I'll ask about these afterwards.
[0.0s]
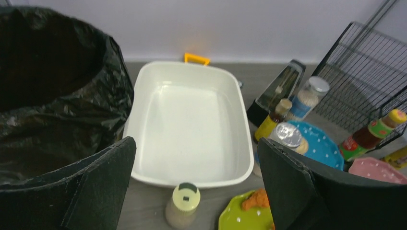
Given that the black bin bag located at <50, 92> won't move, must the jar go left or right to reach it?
left
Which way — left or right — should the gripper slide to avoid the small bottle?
left
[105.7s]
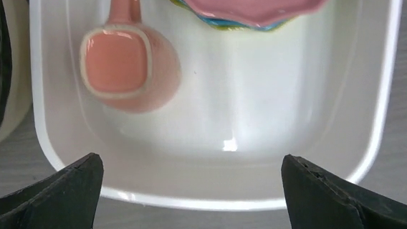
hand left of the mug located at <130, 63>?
No
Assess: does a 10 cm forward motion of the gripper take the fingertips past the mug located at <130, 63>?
Yes
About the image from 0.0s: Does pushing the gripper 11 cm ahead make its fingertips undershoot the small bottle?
Yes
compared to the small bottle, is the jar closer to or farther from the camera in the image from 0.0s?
closer
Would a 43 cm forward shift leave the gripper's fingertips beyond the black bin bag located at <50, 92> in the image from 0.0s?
Yes
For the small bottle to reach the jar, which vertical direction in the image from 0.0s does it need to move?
down
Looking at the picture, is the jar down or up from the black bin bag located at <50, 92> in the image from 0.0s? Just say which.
down
